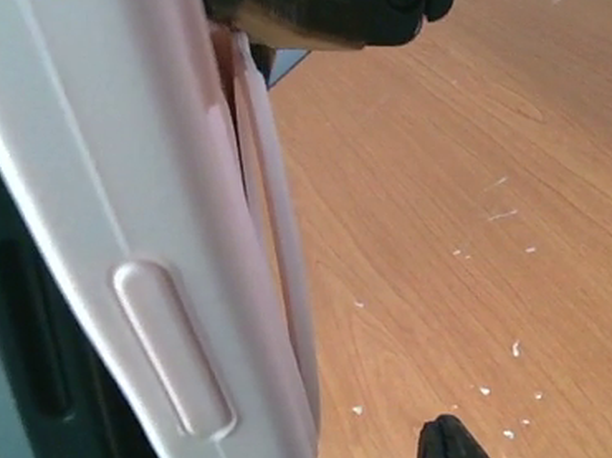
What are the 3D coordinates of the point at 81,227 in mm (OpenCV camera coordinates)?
(-17, 0, 50)

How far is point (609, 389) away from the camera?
0.340m

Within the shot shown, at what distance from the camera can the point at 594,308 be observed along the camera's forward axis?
0.368 metres

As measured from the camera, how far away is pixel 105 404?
64 millimetres

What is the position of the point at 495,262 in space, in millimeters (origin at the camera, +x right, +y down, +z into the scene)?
(127, 22, 429)

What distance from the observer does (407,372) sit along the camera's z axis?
0.425 meters

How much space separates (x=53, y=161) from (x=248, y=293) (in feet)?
0.062

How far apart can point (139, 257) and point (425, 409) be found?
378 mm

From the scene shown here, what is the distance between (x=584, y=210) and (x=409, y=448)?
187mm

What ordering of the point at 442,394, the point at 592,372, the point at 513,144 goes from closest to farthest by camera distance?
1. the point at 592,372
2. the point at 442,394
3. the point at 513,144

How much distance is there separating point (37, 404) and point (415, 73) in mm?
568

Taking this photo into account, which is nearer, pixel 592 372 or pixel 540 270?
pixel 592 372

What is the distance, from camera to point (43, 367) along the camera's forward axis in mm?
63

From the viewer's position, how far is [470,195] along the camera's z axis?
0.472 m

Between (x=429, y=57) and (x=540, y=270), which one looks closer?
(x=540, y=270)

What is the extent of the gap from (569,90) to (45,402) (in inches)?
18.74

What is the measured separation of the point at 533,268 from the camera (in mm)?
407

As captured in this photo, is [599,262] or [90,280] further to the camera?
[599,262]

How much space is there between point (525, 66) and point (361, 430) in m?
0.309

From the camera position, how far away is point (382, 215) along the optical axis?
0.519 m

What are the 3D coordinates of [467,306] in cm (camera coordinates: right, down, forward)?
(10.7, 5.1, 42.4)

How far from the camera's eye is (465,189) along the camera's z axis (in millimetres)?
480

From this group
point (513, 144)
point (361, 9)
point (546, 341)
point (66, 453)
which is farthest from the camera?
point (513, 144)
